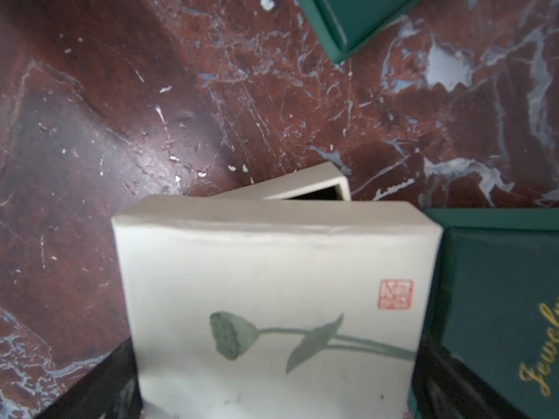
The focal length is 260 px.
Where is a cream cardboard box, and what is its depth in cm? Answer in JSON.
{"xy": [275, 295], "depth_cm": 7.2}
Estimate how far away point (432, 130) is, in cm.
11.4
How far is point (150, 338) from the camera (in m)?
0.08
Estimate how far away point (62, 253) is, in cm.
13.6
